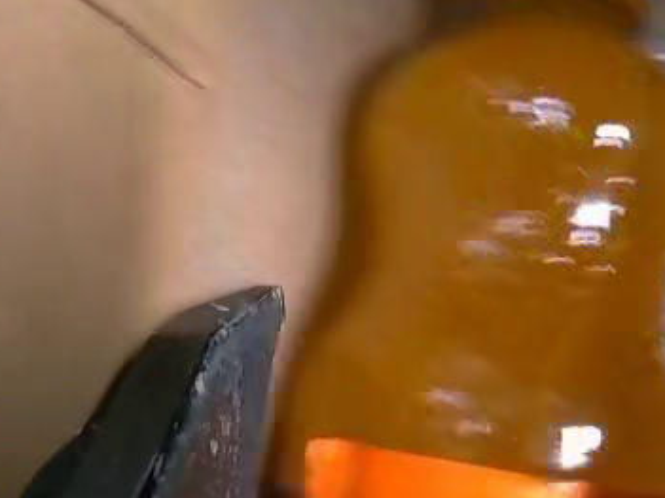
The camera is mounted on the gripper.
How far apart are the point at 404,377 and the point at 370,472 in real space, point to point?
1.3 cm
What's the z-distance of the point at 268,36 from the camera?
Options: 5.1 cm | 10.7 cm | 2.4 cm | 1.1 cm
10.7 cm
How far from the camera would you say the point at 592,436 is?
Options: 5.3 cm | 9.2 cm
9.2 cm
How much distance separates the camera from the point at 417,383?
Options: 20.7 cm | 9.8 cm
9.8 cm
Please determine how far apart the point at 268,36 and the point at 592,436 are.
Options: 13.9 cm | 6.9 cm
6.9 cm
